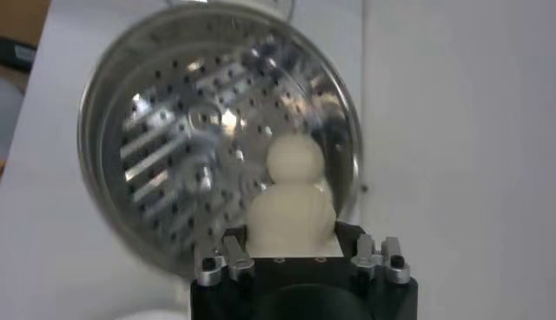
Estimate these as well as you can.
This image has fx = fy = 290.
### Tell me the depth offset from the spot at (264, 127) to the spot at (460, 183). Answer in cm. Tell me briefly.
Approximately 6.4cm.

### Give me the depth of the spot at (434, 170). Answer in cm. Tell me briefly.
48.5cm from the camera.

### Depth of the spot at (238, 156) from the viewer, in cm? Tell me briefly.
35.9cm, roughly.

### Check whether the spot at (76, 158) lies at a greater depth than the spot at (160, 127). Write 1 for yes and 0 for no.
1

